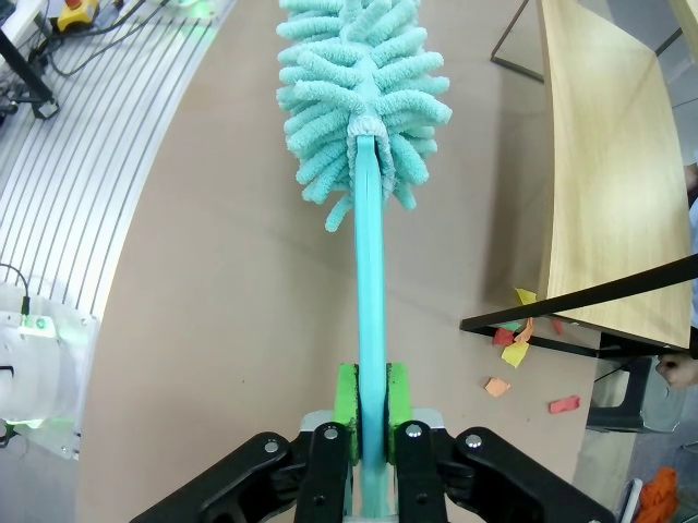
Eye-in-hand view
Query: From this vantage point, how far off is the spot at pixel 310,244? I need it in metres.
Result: around 0.422 m
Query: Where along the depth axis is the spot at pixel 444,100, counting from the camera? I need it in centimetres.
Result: around 47.6 cm
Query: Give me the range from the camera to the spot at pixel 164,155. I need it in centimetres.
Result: around 42.5 cm
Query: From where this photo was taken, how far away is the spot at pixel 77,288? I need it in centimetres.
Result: around 51.5 cm
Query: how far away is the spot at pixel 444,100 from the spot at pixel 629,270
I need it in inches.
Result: around 12.6 in
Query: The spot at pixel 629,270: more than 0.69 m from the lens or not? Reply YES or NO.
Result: NO
